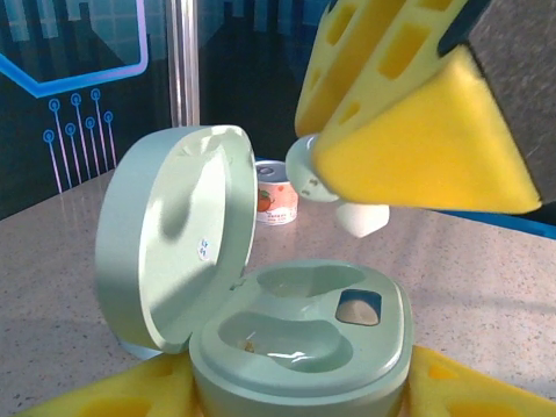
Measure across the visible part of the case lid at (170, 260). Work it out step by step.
Actual size ≈ 3.7 cm
Opposite edges: (156, 347), (192, 127)
Apparent size = √((192 - 156)² + (347 - 127)²) = 223 px
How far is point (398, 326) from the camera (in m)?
0.08
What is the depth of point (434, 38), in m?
0.07
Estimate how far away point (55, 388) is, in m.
0.36
